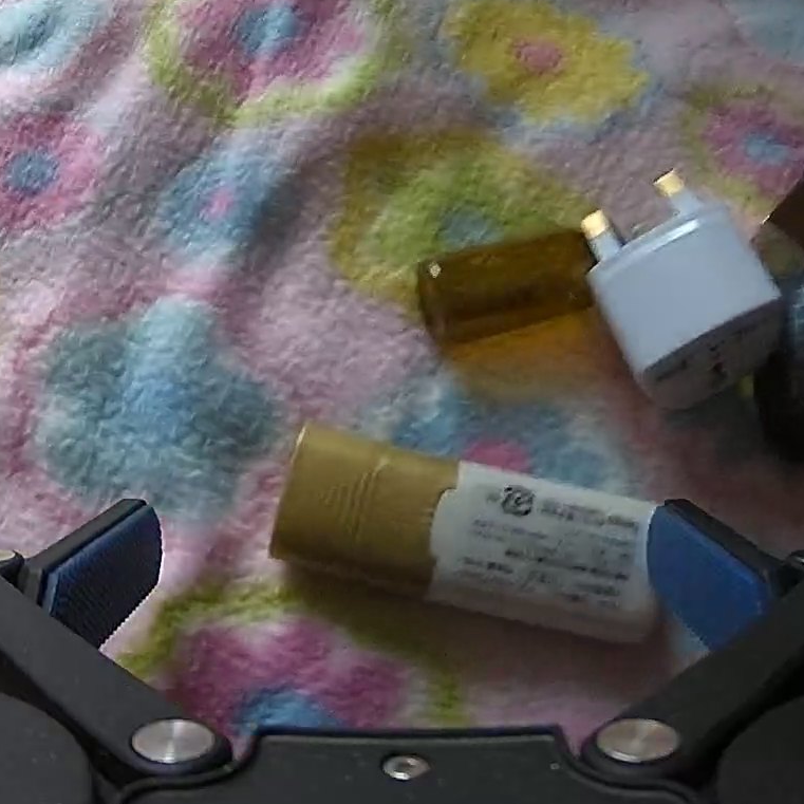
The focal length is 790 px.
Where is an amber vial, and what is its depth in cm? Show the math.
Pixel: (498, 292)
Edges: (493, 242), (517, 330)
Size in pixels = √((517 − 493)² + (330 − 242)²) = 91 px
Actual size ≈ 2.1 cm
Distance from the camera = focal length × actual size ÷ size in pixels = 790 × 2.1 ÷ 91 = 18.2 cm
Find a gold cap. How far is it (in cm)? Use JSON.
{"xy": [359, 502], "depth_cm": 15.1}
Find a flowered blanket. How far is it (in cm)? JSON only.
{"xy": [86, 112], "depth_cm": 20.3}
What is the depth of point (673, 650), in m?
0.160
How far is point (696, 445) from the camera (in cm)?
18.0
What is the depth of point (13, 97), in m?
0.202
